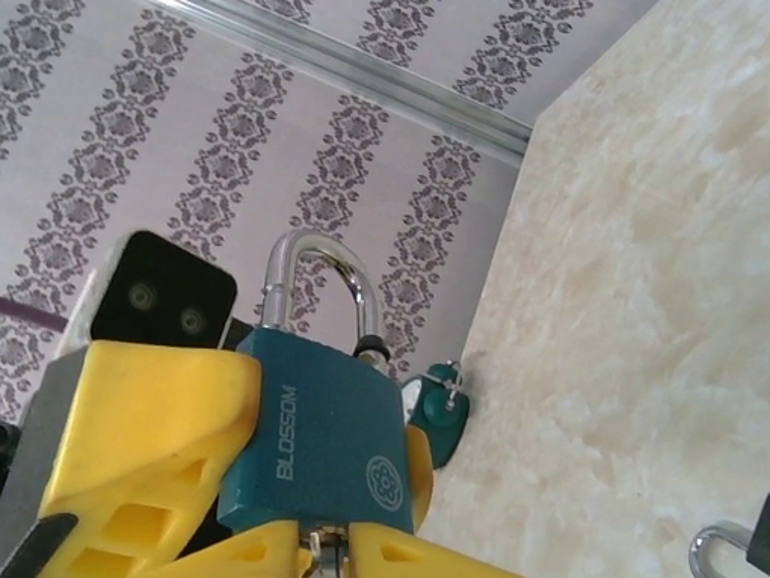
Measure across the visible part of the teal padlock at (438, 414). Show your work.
Physical span ≈ 8.7 cm
Opposite edges: (427, 371), (449, 457)
Apparent span = √((449 - 427)² + (457 - 371)²) = 89 px
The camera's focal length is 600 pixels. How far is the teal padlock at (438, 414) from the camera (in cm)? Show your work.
Depth = focal length × physical span / apparent span = 600 × 8.7 / 89 = 58.7 cm
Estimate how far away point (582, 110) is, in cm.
59.4
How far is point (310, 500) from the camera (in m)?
0.096
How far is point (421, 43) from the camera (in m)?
0.701
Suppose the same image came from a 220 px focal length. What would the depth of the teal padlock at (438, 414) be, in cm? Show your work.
Depth = focal length × physical span / apparent span = 220 × 8.7 / 89 = 21.5 cm
